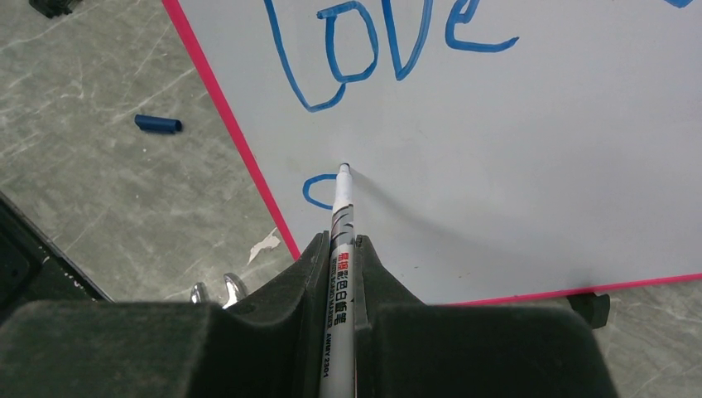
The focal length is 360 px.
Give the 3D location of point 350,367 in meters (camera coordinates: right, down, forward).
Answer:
(-0.002, 0.044, 0.092)

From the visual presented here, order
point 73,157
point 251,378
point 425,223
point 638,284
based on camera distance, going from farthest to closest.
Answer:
point 73,157, point 638,284, point 425,223, point 251,378

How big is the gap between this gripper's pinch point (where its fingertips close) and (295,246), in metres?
0.079

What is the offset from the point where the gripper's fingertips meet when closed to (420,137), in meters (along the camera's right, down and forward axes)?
(0.036, -0.048, 0.026)

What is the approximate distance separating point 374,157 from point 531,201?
0.315 ft

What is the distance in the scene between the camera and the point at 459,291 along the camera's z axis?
26.1 centimetres

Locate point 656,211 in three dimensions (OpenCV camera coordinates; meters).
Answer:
(0.178, 0.008, 0.211)

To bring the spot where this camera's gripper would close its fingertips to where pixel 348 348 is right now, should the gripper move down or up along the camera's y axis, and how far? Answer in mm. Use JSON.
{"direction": "down", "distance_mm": 22}

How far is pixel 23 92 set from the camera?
0.361m

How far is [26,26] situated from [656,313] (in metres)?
0.647

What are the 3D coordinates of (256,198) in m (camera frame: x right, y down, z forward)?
(-0.090, 0.001, 0.319)

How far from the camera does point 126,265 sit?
319 mm

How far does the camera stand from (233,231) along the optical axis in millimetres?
316

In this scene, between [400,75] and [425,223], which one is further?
[425,223]

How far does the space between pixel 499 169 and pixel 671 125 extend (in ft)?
0.269

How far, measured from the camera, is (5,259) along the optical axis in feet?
1.051

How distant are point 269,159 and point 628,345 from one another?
300 mm

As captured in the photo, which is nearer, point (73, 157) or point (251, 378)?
point (251, 378)

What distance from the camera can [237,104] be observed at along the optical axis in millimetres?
162

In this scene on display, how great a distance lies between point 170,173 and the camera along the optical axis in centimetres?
33.1

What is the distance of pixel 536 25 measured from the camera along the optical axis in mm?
143

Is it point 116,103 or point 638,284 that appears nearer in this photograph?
point 638,284

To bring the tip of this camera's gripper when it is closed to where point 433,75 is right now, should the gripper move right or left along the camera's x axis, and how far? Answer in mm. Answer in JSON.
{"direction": "right", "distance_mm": 39}

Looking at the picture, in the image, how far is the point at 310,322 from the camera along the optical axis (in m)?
0.081

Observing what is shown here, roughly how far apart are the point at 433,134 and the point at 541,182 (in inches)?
2.76

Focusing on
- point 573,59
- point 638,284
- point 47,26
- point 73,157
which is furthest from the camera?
point 47,26

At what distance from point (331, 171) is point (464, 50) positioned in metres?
0.085
